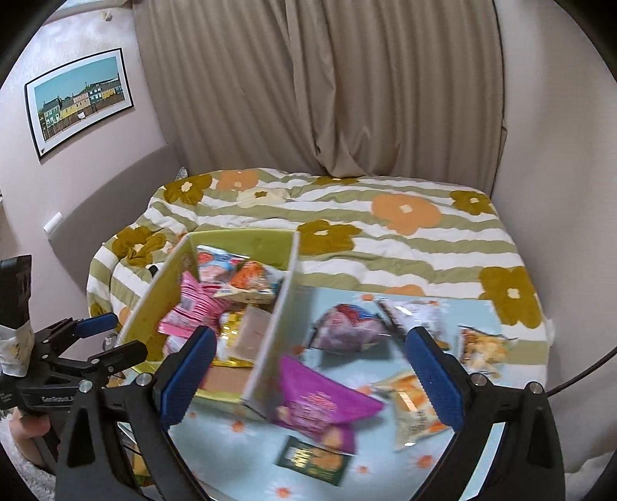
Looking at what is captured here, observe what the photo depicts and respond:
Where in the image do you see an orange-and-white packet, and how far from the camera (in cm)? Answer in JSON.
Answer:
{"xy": [413, 409], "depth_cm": 23.5}

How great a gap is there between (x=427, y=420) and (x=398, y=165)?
1.335m

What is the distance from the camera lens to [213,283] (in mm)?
419

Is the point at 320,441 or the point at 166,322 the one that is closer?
the point at 320,441

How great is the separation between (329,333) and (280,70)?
1309 mm

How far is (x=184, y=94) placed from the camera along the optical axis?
1.070 m

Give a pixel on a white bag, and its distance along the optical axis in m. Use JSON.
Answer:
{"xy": [415, 312], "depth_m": 0.310}

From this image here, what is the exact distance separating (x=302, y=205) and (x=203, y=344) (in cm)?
101.0

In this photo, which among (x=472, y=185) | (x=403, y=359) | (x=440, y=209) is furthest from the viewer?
(x=472, y=185)

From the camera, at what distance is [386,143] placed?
1132 mm

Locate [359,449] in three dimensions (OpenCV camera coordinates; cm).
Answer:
(7.0, 26.0, 24.9)

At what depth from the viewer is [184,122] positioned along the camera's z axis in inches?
47.56

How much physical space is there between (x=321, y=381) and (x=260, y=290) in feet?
0.607

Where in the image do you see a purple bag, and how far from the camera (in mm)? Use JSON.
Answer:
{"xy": [320, 397], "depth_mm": 247}

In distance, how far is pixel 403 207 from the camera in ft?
2.985

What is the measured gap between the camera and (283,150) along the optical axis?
4.377 feet

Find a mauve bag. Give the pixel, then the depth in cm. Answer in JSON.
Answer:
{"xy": [347, 324], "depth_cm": 32.4}

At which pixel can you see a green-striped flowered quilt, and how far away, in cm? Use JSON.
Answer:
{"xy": [386, 239], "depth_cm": 82.6}

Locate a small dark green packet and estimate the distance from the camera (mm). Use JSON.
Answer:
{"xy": [312, 461], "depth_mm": 240}

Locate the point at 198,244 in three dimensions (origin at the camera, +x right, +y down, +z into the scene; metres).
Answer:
(-0.240, -0.042, 0.474)

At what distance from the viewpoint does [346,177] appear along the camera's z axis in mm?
1229

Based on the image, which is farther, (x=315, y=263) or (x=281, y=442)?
(x=315, y=263)

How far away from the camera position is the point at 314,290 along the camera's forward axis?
48.7 cm
